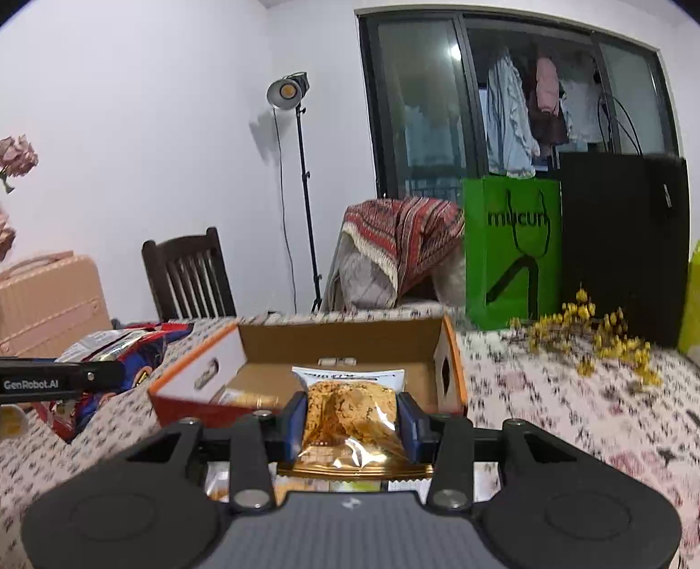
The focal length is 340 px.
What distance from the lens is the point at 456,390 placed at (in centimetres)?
28.5

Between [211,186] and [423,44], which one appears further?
[423,44]

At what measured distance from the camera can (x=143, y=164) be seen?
909 mm

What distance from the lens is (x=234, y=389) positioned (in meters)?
0.45

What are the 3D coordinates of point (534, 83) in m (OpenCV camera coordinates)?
(1.420, -1.631, 2.015)

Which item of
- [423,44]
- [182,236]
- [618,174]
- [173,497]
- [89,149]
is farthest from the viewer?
[423,44]

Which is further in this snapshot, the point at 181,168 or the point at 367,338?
the point at 181,168

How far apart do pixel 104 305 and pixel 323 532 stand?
2.419 ft

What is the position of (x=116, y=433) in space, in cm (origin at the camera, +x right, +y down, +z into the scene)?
(-31.1, 18.6, 33.5)

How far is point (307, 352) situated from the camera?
50.6 cm

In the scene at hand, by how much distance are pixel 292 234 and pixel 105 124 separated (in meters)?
1.23

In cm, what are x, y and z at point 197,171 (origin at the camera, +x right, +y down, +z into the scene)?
(-60.9, -47.0, 121.2)

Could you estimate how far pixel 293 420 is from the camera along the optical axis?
3.96 inches

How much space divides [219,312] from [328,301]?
1.462 feet

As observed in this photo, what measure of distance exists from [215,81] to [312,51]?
75.6 centimetres

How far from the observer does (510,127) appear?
2.15 meters

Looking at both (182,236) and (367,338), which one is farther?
(182,236)

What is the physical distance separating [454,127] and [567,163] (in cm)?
162.9

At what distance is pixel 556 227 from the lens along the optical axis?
1.705 ft

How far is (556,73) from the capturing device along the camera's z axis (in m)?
1.90

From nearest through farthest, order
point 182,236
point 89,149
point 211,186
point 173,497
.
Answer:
point 173,497 → point 89,149 → point 182,236 → point 211,186

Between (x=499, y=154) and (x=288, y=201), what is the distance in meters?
1.66

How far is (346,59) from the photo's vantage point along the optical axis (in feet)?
5.72
